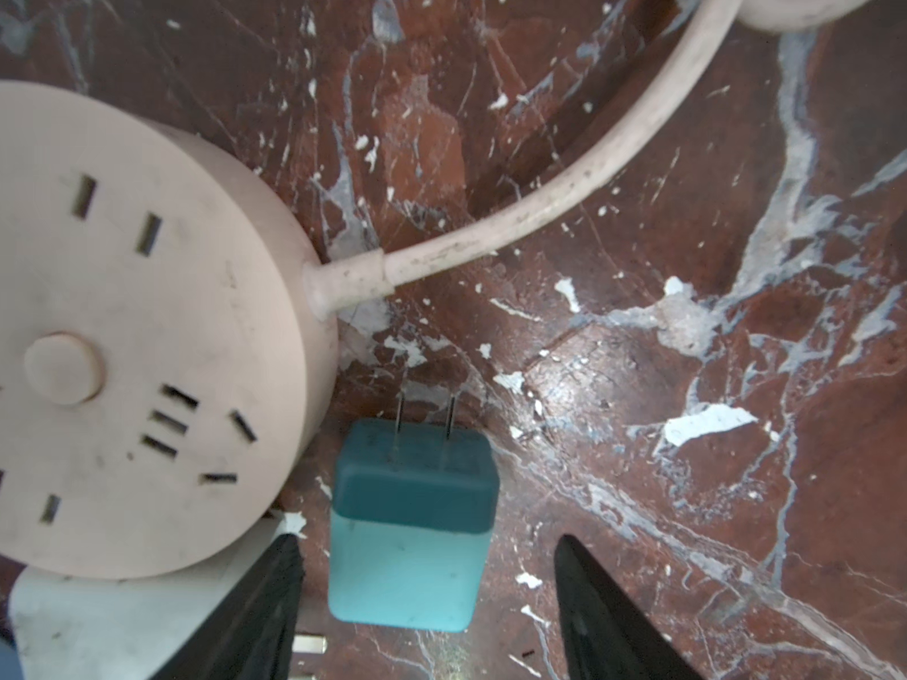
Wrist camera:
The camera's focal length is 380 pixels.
[request] If the white adapter seen at (124, 621) were nudged slightly to the left from the camera's view, would the white adapter seen at (124, 621) and the plug seen at (413, 533) end up closer together or further apart?
[reply] further apart
[request] On a mirror-reversed display of this view, which side of the plug seen at (413, 533) would the round pinkish socket hub seen at (82, 331) show up on, left or right?
[reply] right
[request] Would the round pinkish socket hub seen at (82, 331) be cut away before the middle if you cropped the photo bit by bit from its right side?
[reply] no
